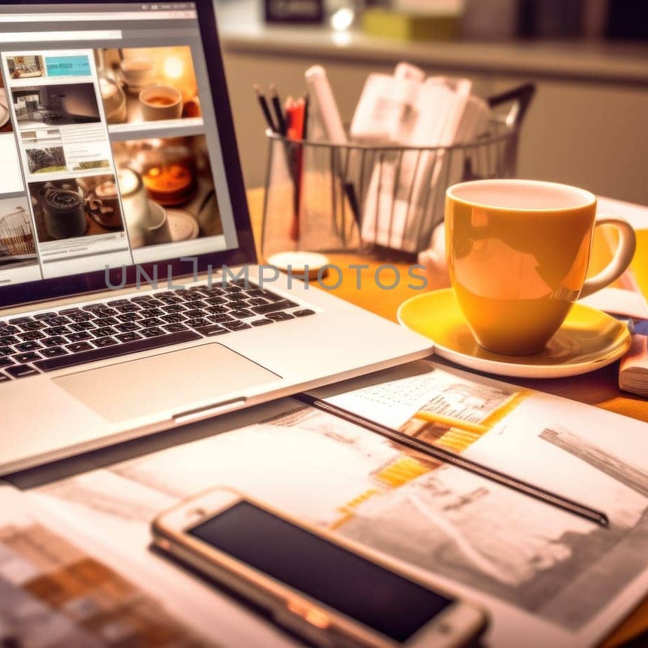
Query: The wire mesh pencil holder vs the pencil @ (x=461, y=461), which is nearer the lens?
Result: The pencil is nearer the lens.
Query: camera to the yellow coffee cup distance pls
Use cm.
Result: 71.2 centimetres or so.
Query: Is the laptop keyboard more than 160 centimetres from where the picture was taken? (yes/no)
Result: No
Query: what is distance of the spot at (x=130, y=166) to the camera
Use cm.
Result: That's 81.8 centimetres.
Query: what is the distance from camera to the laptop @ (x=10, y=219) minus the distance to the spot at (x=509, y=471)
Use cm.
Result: By about 15.2 centimetres.
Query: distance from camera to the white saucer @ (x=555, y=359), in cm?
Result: The camera is 74.1 centimetres from the white saucer @ (x=555, y=359).
